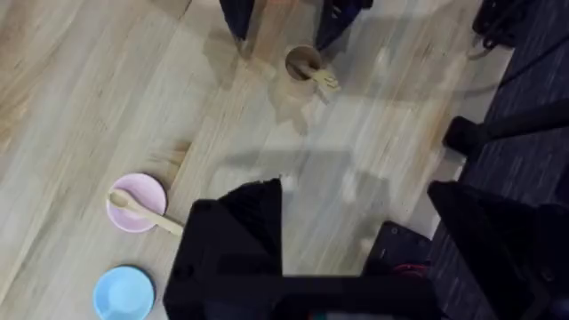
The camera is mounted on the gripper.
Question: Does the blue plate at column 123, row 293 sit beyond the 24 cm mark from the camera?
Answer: yep

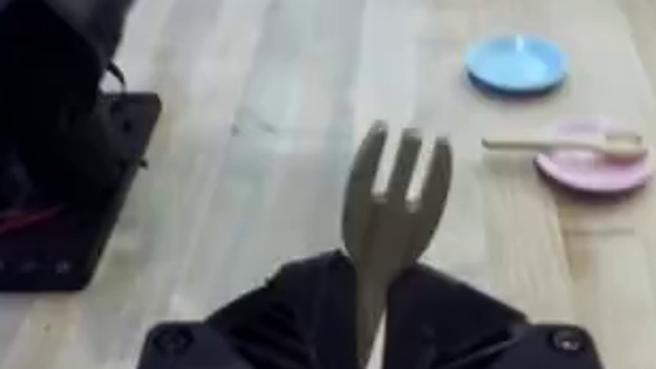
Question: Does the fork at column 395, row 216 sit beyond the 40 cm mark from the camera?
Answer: nope

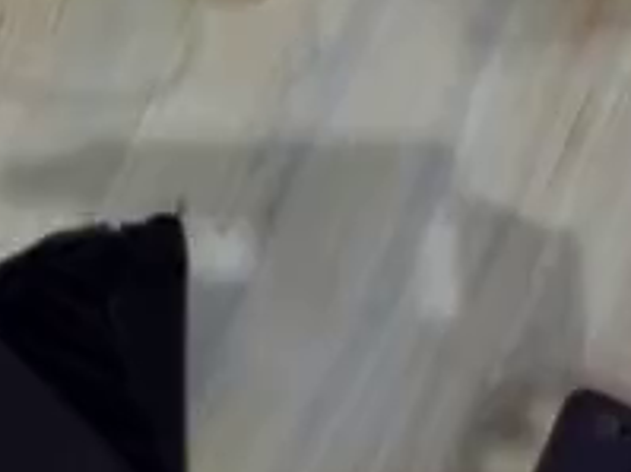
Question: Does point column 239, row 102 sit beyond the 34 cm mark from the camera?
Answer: yep

